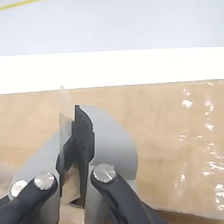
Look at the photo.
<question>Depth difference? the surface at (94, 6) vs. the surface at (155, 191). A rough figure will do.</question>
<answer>Approximately 183 cm.</answer>
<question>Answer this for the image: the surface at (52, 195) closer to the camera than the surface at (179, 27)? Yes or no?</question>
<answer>Yes.</answer>
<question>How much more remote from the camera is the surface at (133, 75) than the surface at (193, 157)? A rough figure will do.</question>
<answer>30 cm behind.</answer>
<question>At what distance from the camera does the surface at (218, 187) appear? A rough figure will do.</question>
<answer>Maybe 14 cm.</answer>
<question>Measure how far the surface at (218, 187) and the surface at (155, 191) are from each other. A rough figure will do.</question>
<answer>4 cm or so.</answer>
